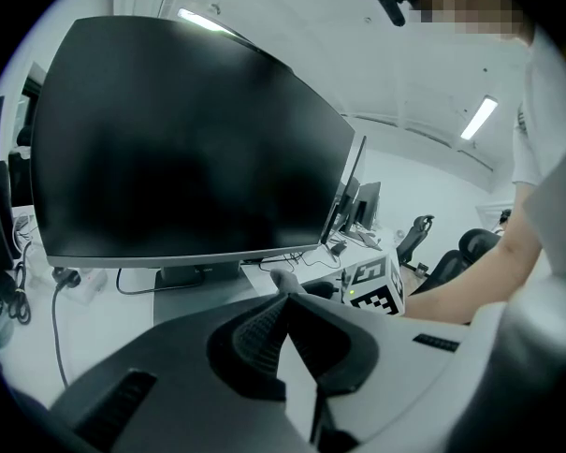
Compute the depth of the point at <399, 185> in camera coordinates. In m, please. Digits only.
2.702

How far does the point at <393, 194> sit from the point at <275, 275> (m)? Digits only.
3.749

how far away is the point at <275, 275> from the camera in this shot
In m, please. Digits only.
0.254

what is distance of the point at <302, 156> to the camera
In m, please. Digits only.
0.230

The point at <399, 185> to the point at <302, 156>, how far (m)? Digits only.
3.757

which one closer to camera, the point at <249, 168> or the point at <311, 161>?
point at <249, 168>

